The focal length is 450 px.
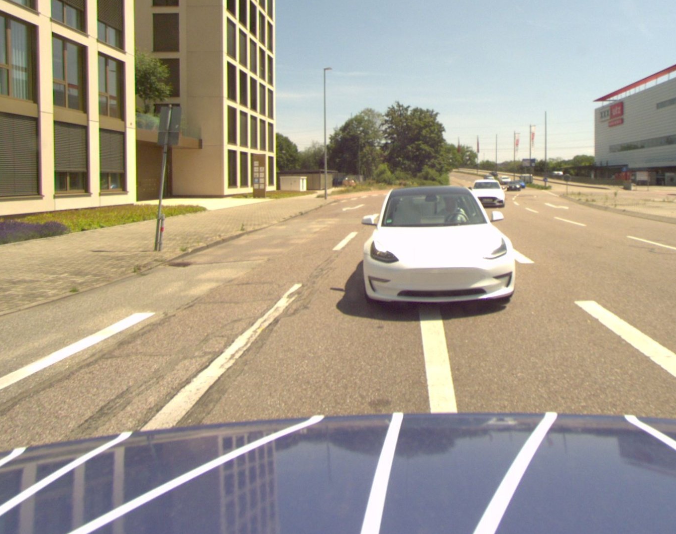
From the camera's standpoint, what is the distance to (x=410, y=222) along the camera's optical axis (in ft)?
24.4

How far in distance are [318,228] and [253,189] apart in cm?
2715

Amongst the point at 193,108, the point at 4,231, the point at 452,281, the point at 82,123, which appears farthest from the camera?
the point at 193,108

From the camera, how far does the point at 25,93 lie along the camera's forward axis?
1813 centimetres

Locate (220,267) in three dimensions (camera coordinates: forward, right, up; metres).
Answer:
(10.35, -2.43, 0.06)

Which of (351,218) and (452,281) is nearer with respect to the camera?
(452,281)

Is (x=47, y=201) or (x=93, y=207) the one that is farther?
(x=93, y=207)

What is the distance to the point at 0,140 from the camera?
17044 mm

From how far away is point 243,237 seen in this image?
48.9ft

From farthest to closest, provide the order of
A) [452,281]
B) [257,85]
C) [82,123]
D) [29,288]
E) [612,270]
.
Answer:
[257,85] → [82,123] → [29,288] → [612,270] → [452,281]

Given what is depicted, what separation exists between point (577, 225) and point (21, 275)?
579 inches

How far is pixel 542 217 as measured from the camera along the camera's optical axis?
1740 cm

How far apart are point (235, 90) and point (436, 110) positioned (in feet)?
154

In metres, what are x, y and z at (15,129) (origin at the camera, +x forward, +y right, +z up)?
(17.56, -11.49, 5.12)

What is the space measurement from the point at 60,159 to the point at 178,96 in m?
18.0

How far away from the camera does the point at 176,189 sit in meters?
36.8

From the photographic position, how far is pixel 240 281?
8.56 m

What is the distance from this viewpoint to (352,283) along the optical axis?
7.67m

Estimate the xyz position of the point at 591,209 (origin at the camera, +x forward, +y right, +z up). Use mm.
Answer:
(20994, 12753, 2773)

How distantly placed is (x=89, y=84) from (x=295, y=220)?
10.9m

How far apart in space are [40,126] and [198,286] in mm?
14545

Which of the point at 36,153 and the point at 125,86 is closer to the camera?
the point at 36,153

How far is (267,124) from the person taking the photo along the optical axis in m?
45.6
